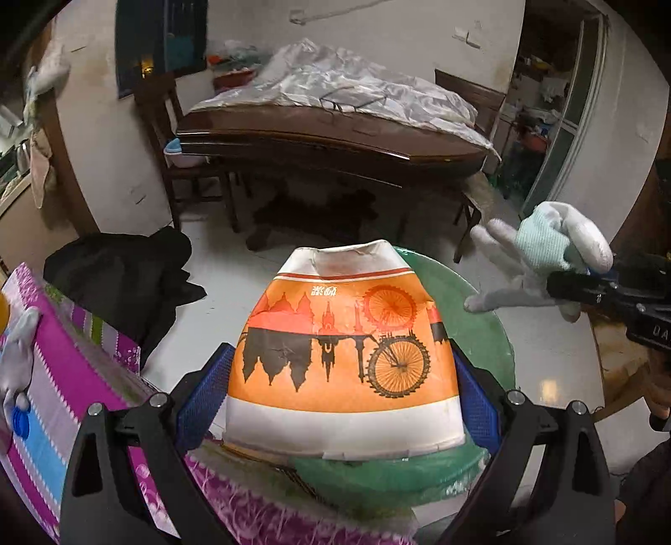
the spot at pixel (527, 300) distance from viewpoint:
16.4 cm
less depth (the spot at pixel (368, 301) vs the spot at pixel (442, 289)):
The spot at pixel (368, 301)
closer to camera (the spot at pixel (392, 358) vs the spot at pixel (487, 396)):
The spot at pixel (487, 396)
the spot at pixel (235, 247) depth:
130.9 cm
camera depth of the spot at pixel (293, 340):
10.1 cm
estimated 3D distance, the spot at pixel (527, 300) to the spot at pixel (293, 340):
18.1 cm
